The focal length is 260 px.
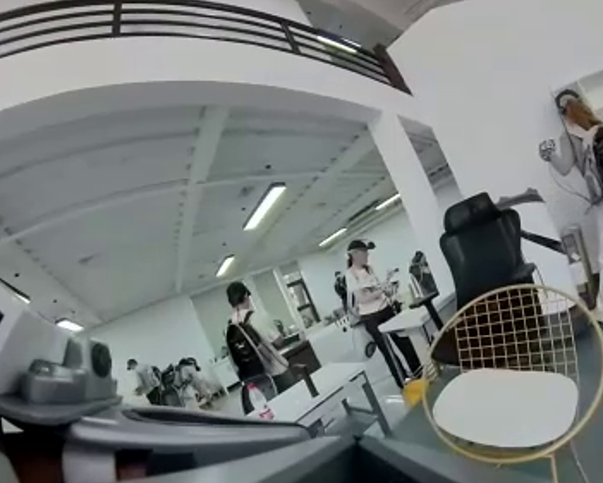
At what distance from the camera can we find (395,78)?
316.8 centimetres

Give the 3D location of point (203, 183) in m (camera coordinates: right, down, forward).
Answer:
(-0.926, -0.570, 2.562)

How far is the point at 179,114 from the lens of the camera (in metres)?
1.923

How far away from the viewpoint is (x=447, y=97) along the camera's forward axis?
8.666ft

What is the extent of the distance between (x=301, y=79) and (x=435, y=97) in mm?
1801

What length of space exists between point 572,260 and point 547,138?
1269 mm

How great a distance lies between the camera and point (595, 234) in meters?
1.492

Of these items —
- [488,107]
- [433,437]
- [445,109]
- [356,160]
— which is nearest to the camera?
[433,437]

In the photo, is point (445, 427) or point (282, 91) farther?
point (282, 91)

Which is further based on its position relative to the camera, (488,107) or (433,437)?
(488,107)

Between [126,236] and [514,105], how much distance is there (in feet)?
14.587

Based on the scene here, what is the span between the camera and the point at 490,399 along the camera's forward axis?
1.601 ft

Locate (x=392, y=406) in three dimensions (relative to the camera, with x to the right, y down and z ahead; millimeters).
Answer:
(783, 1454, 1892)

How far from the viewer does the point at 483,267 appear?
48.05 inches

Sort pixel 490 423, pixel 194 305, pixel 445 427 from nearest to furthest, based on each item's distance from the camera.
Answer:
pixel 490 423 → pixel 445 427 → pixel 194 305

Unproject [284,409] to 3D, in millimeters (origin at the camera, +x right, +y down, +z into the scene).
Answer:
(-118, 822, 1126)

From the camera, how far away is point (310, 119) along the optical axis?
261.1 centimetres

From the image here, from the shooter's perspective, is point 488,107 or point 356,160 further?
point 356,160

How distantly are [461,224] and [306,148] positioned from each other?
2177 millimetres

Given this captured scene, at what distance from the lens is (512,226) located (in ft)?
3.607

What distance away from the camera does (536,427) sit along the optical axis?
1.027 feet

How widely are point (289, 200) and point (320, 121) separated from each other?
1.799 meters

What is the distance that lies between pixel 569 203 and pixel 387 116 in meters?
1.910
